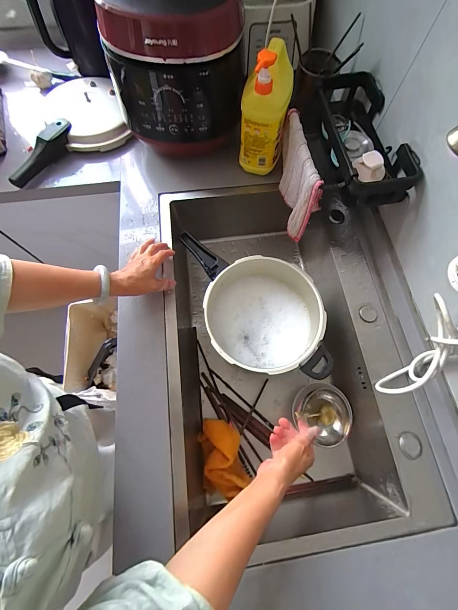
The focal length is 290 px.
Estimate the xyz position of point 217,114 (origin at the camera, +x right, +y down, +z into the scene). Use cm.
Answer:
(-2.2, -40.3, 56.8)

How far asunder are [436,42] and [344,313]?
49.2cm

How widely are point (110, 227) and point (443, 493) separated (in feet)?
3.381

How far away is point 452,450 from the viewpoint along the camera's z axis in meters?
0.492

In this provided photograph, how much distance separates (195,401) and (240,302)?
0.854 ft

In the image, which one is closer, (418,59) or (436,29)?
(436,29)

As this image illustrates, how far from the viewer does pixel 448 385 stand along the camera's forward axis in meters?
0.496

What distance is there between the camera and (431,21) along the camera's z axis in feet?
1.301

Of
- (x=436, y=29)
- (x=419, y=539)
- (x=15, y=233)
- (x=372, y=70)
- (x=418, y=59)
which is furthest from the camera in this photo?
(x=15, y=233)

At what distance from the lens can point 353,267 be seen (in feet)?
2.024

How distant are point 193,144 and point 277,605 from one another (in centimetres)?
88.3

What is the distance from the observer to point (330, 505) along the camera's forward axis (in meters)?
0.579

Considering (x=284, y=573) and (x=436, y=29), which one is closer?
(x=436, y=29)

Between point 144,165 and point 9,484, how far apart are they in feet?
2.337

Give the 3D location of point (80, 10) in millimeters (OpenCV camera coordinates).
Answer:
(-365, -727, 656)

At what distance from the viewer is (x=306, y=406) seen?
0.644 m

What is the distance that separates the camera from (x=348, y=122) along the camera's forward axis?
0.541 metres

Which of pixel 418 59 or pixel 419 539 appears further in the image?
pixel 419 539

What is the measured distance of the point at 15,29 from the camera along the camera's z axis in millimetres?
850

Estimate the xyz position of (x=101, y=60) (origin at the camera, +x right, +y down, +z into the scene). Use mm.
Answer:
(-362, -700, 771)

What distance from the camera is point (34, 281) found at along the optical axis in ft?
1.374

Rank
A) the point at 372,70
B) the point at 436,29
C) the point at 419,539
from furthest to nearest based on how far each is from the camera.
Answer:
the point at 372,70 > the point at 419,539 > the point at 436,29

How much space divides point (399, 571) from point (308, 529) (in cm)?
15.3
